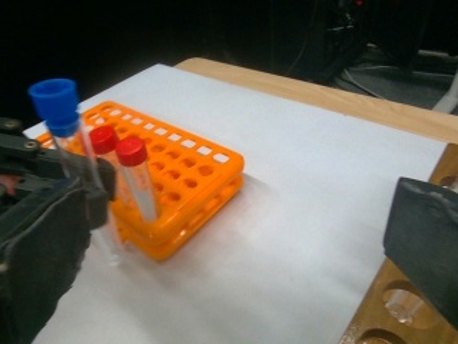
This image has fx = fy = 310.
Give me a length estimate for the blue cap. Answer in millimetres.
About 23 millimeters.
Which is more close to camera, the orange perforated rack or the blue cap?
The blue cap.
